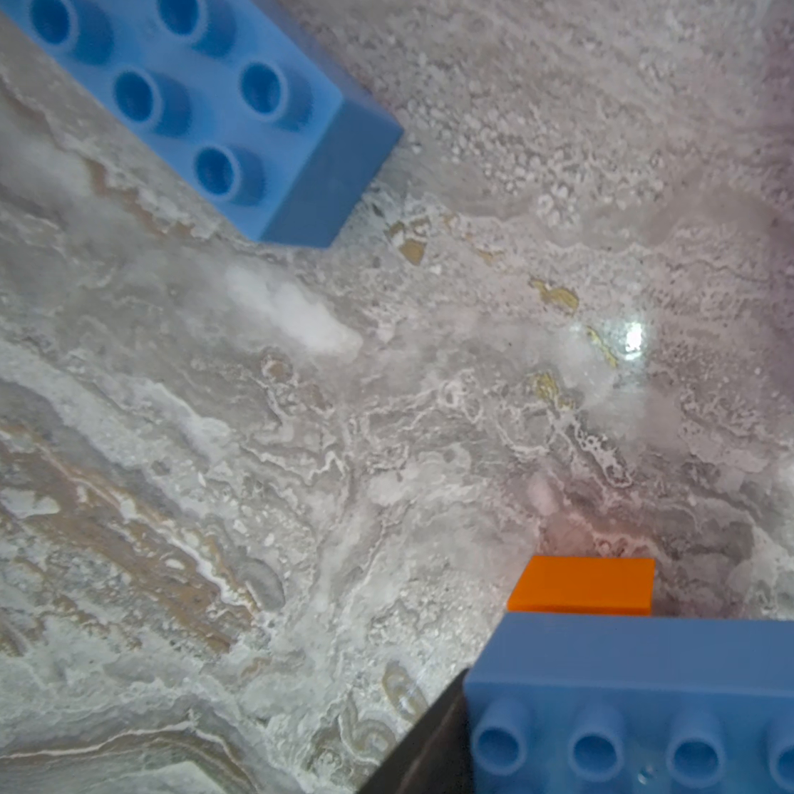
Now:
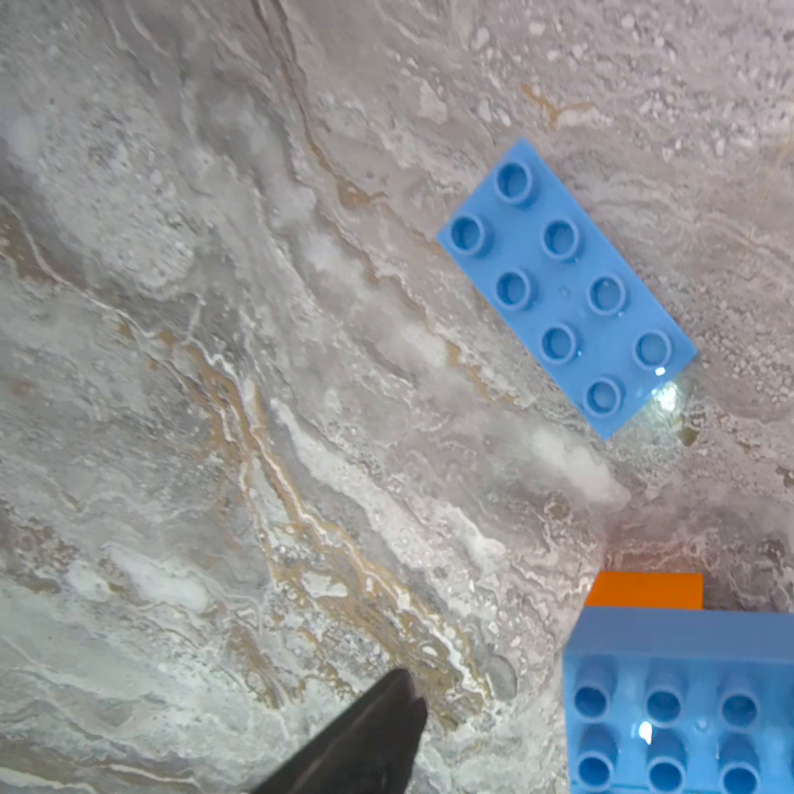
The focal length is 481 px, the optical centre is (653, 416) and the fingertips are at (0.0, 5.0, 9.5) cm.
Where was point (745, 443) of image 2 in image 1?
[485, 251]
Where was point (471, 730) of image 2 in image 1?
[246, 649]
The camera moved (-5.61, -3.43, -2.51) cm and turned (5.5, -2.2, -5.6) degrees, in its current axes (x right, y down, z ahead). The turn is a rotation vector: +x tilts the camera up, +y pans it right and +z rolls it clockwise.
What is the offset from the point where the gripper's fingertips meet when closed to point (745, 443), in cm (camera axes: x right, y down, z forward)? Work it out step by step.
Match in image 1: (485, 251)
Lens distortion: small
With the camera's turn undone = (485, 251) rotated by (-5.5, 2.2, 5.6) degrees = (524, 289)
Disparity in x = 524 - 745 = -221 px
Pixels from centre = 524 - 653 = -129 px
Depth = (focal length * move right - pixels from centre * move ahead) / disparity = (481 * (-5.61) - (-129) * (-2.51)) / (-221) = (-2698.41 - 323.79) / (-221) = -3022.2 / (-221) = 13.7 cm
Right of the camera = (x - centre x) * depth / focal length = (745 - 653) * 13.7 / 481 = 2.6 cm
Down from the camera = (y - centre y) * depth / focal length = (443 - 416) * 13.7 / 481 = 0.8 cm
Offset = (right, down, depth) - fingertips = (2.6, 0.8, 13.7) - (0.0, 5.0, 9.5) = (2.6, -4.2, 4.2) cm
Between the fingers? no
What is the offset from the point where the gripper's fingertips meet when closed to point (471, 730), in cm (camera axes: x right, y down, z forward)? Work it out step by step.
Match in image 1: (246, 649)
Lens distortion: small
With the camera's turn undone = (246, 649) rotated by (-5.5, 2.2, 5.6) degrees = (235, 658)
Disparity in x = 235 - 471 = -236 px
Pixels from centre = 235 - 653 = -418 px
Depth = (focal length * move right - pixels from centre * move ahead) / disparity = (481 * (-5.61) - (-418) * (-2.51)) / (-236) = (-2698.41 - 1049.18) / (-236) = -3747.59 / (-236) = 15.9 cm
Right of the camera ≈ -6.0 cm
Down from the camera ≈ 9.8 cm
Offset = (right, down, depth) - fingertips = (-6.0, 9.8, 15.9) - (0.0, 5.0, 9.5) = (-6.0, 4.8, 6.4) cm
Between the fingers? no
